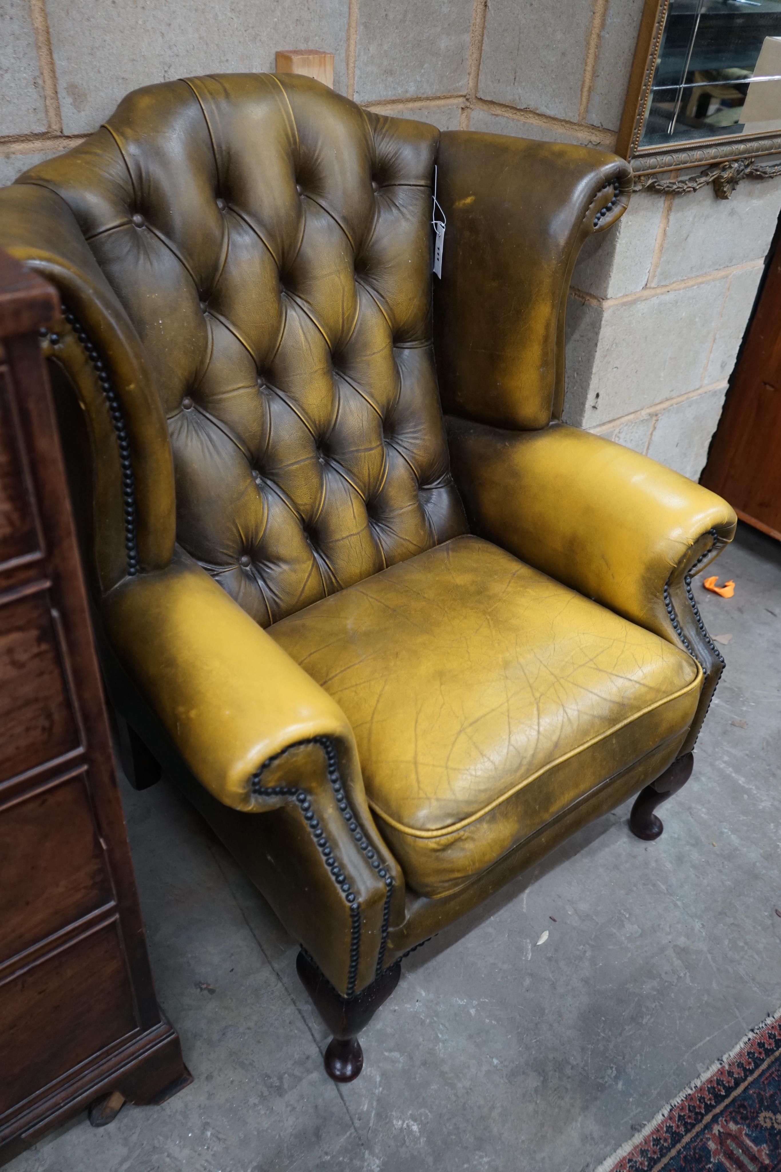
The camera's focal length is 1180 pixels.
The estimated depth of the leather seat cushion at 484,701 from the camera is 5 ft.
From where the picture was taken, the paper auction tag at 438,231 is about 6 ft away.
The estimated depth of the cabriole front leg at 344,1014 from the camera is 5 ft.
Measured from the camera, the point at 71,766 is 4 ft away.
